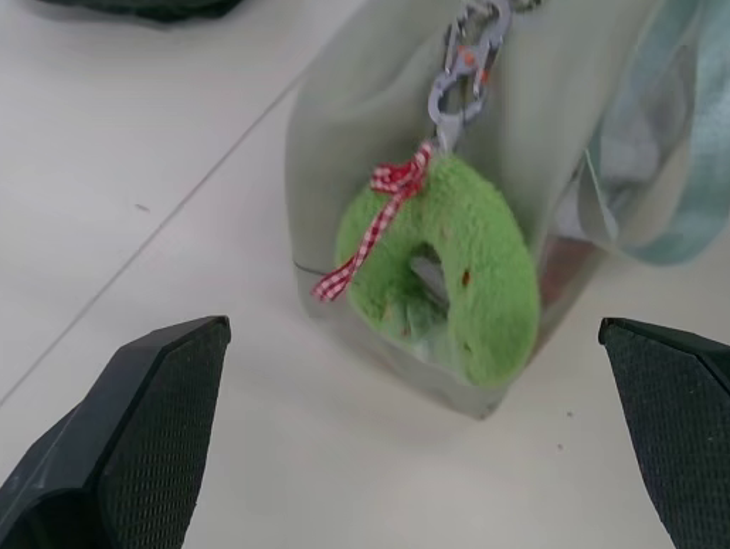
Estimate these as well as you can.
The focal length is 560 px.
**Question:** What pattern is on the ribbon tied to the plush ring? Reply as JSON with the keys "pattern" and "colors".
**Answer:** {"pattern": "checked", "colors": ["red", "white"]}

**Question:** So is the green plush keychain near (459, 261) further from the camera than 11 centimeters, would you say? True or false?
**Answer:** True

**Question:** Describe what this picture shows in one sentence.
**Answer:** A fuzzy green ring-shaped plush with a small bow hangs from a metal clip on a pale bag, seen between the two dark jaws of a gripper.

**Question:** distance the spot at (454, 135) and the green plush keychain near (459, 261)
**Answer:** 3.5 centimeters

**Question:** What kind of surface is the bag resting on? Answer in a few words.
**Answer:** A smooth, whitish surface with a seam

